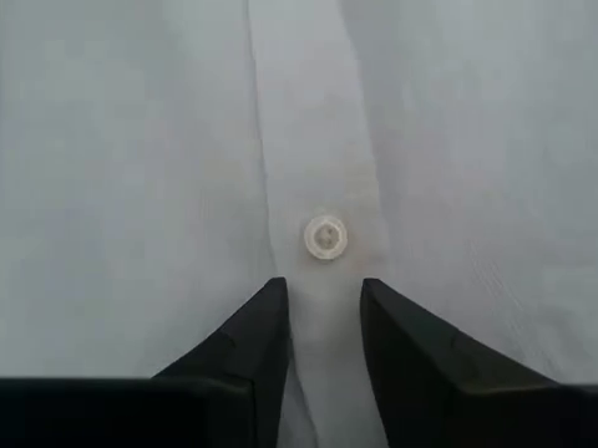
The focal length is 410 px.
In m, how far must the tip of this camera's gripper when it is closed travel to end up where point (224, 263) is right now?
0.030

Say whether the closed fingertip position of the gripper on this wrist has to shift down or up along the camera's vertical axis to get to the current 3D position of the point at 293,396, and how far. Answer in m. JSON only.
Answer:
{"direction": "down", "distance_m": 0.028}

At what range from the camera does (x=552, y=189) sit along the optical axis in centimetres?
11.9

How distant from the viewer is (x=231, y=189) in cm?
12.1

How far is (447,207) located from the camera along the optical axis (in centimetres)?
11.9

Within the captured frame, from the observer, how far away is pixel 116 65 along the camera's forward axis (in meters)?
0.129

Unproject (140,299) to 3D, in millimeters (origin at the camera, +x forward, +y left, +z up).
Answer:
(115, 47, -22)

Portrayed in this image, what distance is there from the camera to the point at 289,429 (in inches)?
4.25

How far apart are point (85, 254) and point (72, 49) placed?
0.069 m

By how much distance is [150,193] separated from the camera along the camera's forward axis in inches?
4.78

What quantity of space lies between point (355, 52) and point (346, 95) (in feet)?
0.047

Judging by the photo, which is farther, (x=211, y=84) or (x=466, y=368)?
(x=211, y=84)

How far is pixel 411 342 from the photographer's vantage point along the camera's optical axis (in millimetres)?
72

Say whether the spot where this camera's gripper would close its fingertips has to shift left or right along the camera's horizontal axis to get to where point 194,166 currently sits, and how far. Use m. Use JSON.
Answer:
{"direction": "left", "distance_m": 0.038}

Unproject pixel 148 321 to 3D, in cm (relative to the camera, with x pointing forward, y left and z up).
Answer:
(11.4, 4.4, -2.8)

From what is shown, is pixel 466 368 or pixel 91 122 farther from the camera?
pixel 91 122

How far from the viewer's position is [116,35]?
5.11 inches

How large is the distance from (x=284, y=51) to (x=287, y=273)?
70 millimetres

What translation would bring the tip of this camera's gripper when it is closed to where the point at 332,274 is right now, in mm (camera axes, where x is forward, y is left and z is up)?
(6, -3, 5)

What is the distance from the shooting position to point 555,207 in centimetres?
11.8

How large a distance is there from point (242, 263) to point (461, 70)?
9.0 cm

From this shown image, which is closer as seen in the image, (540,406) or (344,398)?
(540,406)

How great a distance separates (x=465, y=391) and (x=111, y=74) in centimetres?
13.2

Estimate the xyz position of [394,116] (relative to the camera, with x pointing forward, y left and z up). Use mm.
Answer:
(124, -29, 33)

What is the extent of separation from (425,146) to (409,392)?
0.075m
